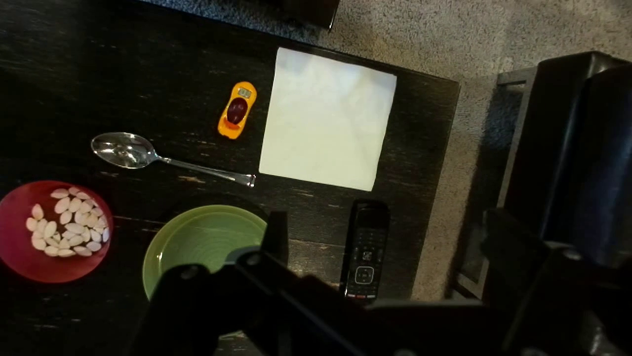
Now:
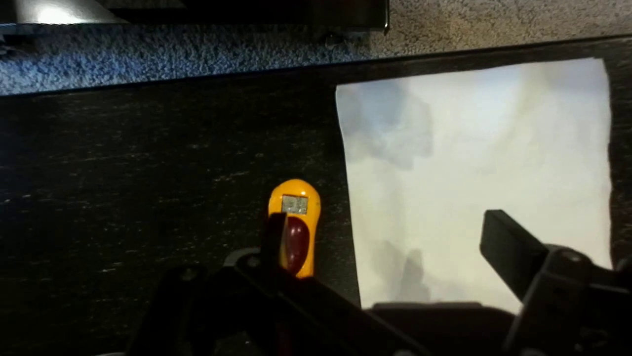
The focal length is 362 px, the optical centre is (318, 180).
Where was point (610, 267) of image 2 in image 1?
[376, 170]
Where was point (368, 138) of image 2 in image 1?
[286, 75]
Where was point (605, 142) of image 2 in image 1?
[388, 113]
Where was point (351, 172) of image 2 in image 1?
[274, 89]
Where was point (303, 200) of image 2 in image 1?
[249, 92]
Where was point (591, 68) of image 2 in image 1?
[391, 78]
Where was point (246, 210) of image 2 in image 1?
[220, 90]
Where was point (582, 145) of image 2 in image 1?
[378, 111]
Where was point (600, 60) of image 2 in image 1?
[395, 77]
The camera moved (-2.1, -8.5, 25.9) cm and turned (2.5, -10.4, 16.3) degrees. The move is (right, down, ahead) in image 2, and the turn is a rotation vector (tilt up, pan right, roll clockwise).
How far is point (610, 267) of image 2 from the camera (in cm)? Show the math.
Match in image 1: (376, 170)
Lens distortion: small
Corrected for the turn = (376, 170) rotated by (-2.5, 10.4, -16.3) degrees = (442, 159)
Parallax in x = 442 - 610 = -168 px
Pixels from centre = 442 - 318 = 124 px
Depth = (focal length · move right - pixels from centre · move ahead) / parallax = (362 · (-2.1) - 124 · 25.9) / (-168) = (-760.2 - 3211.6) / (-168) = -3971.8 / (-168) = 23.6 cm
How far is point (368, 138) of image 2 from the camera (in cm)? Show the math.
Match in image 1: (286, 75)
Lens distortion: small
Corrected for the turn = (286, 75) rotated by (-2.5, 10.4, -16.3) degrees = (325, 96)
Parallax in x = 325 - 368 = -43 px
Pixels from centre = 325 - 318 = 7 px
Depth = (focal length · move right - pixels from centre · move ahead) / parallax = (362 · (-2.1) - 7 · 25.9) / (-43) = (-760.2 - 181.3) / (-43) = -941.5 / (-43) = 21.9 cm
